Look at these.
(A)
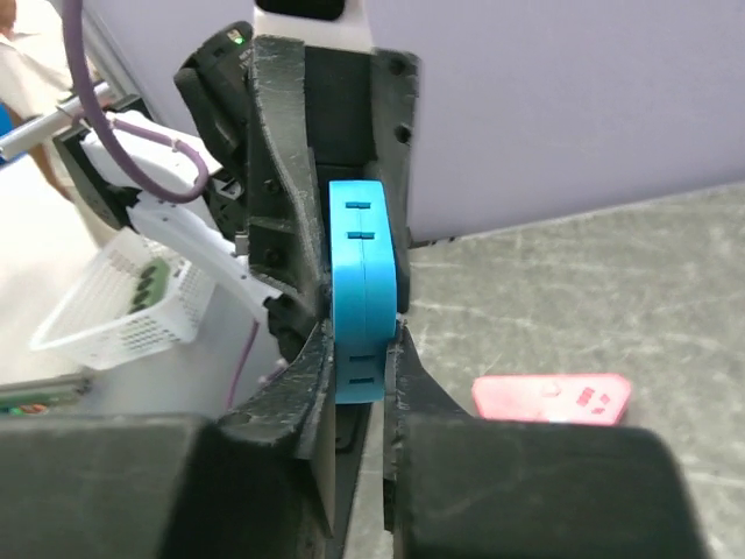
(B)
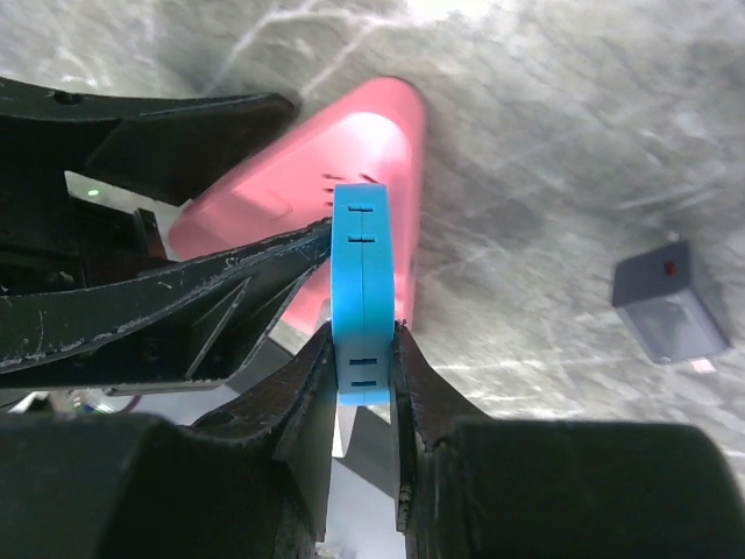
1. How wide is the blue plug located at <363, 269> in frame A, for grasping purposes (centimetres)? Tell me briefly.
1.7 centimetres
